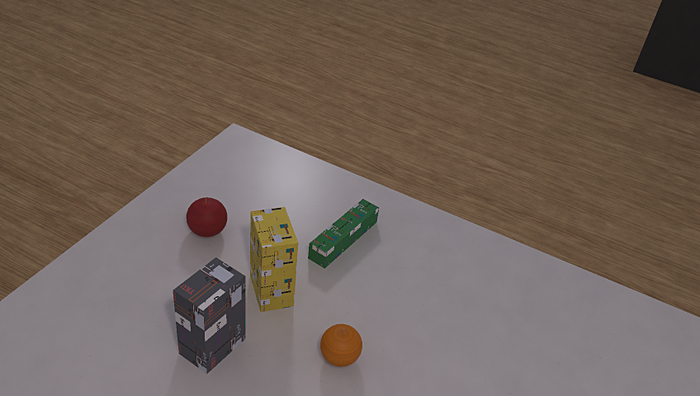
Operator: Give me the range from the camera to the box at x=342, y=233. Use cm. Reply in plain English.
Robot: The distance from the camera to the box at x=342, y=233 is 135.6 cm.
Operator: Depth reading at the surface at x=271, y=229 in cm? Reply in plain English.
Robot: The surface at x=271, y=229 sits 117.3 cm from the camera.
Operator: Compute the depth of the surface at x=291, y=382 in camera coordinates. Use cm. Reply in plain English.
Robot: The surface at x=291, y=382 lies at roughly 113.7 cm from the camera.
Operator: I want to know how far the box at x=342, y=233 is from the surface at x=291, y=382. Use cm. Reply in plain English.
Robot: Measured in 3D, the distance from the box at x=342, y=233 to the surface at x=291, y=382 is 32.9 cm.
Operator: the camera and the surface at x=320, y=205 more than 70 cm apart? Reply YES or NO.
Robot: YES
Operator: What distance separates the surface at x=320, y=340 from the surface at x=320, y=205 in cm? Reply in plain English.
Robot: Straight-line distance, the surface at x=320, y=340 to the surface at x=320, y=205: 38.6 cm.
